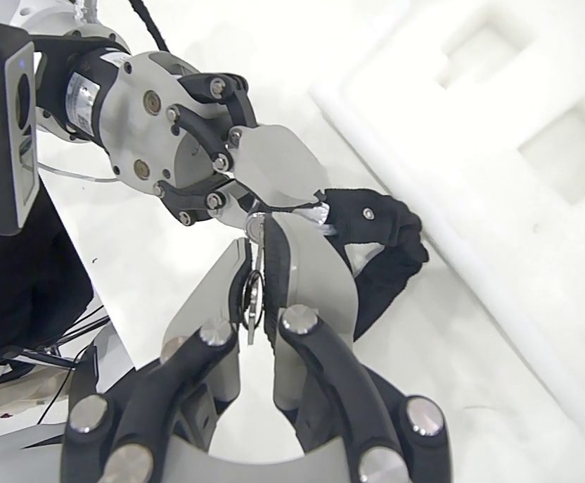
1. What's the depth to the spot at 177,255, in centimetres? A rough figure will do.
It's roughly 38 cm from the lens.
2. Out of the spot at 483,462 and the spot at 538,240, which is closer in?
the spot at 538,240
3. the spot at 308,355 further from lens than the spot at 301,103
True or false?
False.
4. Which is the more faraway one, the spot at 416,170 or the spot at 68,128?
Looks like the spot at 416,170.
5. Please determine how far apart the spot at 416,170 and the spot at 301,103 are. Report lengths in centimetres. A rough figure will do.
It's about 13 cm.
